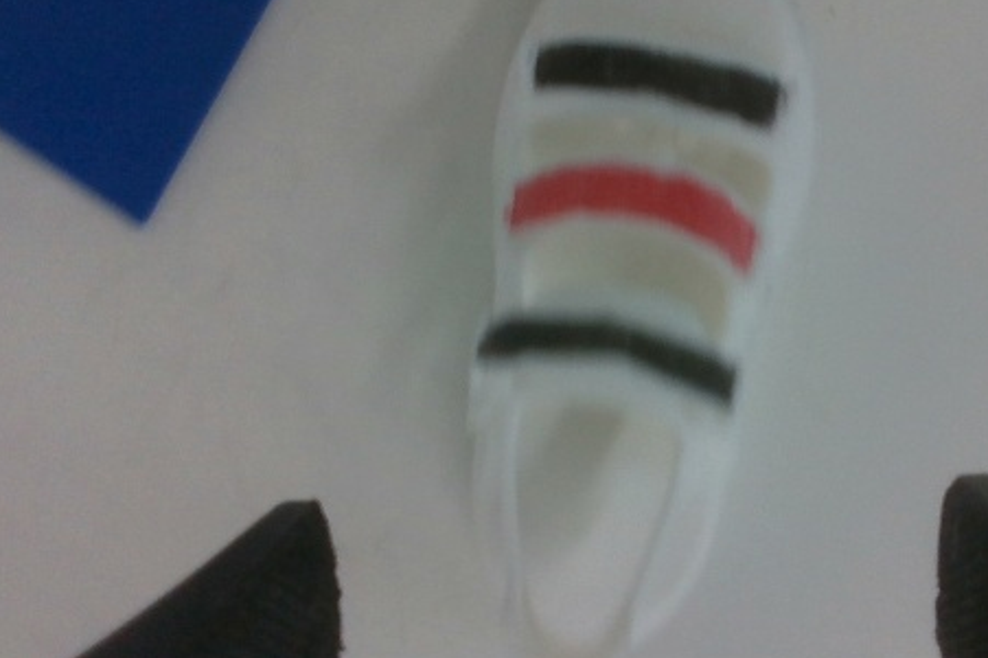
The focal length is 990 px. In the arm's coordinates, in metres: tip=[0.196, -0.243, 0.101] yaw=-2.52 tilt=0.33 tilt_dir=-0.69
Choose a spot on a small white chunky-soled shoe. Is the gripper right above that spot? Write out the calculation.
Small white chunky-soled shoe: at (653, 123)
Going straight down, the gripper lands at: (673, 452)
Gap right in the image: about 0.000 m
Gap up in the image: about 0.057 m
Image right, in the arm's axes = (cos(yaw), sin(yaw)) = (cos(-2.52), sin(-2.52)) = (-0.813, -0.582)
Image up, in the arm's axes = (-sin(yaw), cos(yaw)) = (0.582, -0.813)
Move = gap right * image right + gap up * image up = 0.000 * (-0.813, -0.582) + 0.057 * (0.582, -0.813) = (0.033, -0.046) m
Goal = tip + move = (0.196, -0.243) + (0.033, -0.046) = (0.229, -0.289) m
Distance to move = sqrt(0.033^2 + (-0.046)^2) = 0.057 m
Lined up (within 0.02 m)? 0.057 >= 0.02, so no
